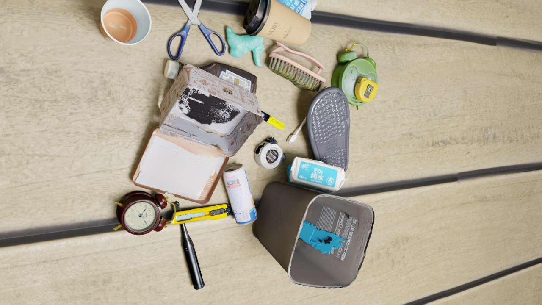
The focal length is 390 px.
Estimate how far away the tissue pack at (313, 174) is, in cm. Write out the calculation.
Edge pixels: (287, 167), (344, 182)
Physical size: about 14.2 cm
Size in the image = sqrt((344 - 287)^2 + (182 - 167)^2) = 59 px
Distance = focal length * physical size / size in the image = 390 * 14.2 / 59 = 93.9 cm
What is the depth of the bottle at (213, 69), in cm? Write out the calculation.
Edge pixels: (165, 65), (256, 81)
Physical size: about 19.5 cm
Size in the image = sqrt((256 - 165)^2 + (81 - 65)^2) = 92 px
Distance = focal length * physical size / size in the image = 390 * 19.5 / 92 = 82.7 cm
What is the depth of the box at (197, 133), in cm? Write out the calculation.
Edge pixels: (246, 71), (196, 202)
Physical size: about 28.9 cm
Size in the image = sqrt((246 - 196)^2 + (202 - 71)^2) = 140 px
Distance = focal length * physical size / size in the image = 390 * 28.9 / 140 = 80.5 cm
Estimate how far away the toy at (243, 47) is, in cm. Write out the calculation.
Edge pixels: (226, 38), (264, 49)
Physical size: about 8.7 cm
Size in the image = sqrt((264 - 226)^2 + (49 - 38)^2) = 40 px
Distance = focal length * physical size / size in the image = 390 * 8.7 / 40 = 84.8 cm
